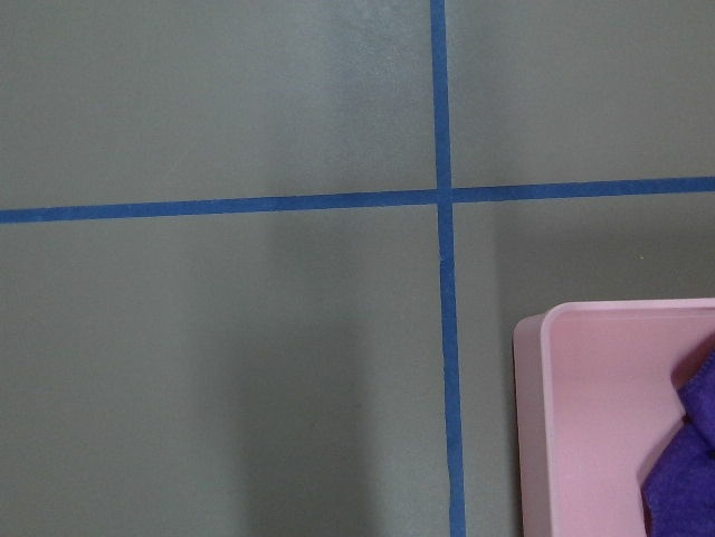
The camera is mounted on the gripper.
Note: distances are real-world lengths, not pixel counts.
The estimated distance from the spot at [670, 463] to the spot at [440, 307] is 6.5 inches.
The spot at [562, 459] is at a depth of 12.9 inches.
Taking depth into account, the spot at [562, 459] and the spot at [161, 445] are 10.4 inches apart.
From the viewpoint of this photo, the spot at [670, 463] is 12.2 inches away.
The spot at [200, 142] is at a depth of 14.4 inches.
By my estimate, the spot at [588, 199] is 13.5 inches from the camera.
